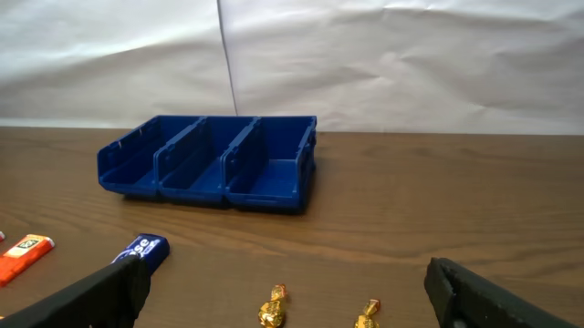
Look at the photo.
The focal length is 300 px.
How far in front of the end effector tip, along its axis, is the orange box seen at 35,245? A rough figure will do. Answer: approx. 19 centimeters
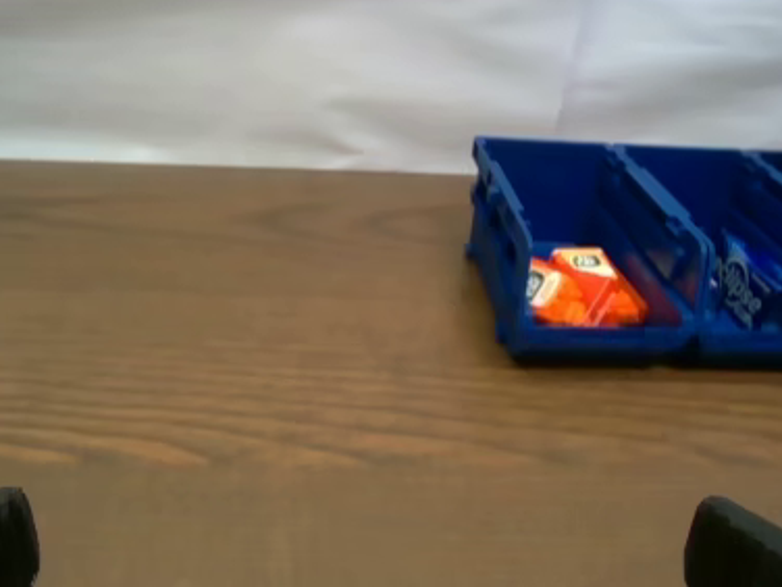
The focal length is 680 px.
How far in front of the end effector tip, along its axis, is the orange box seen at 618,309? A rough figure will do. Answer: approx. 28 centimeters
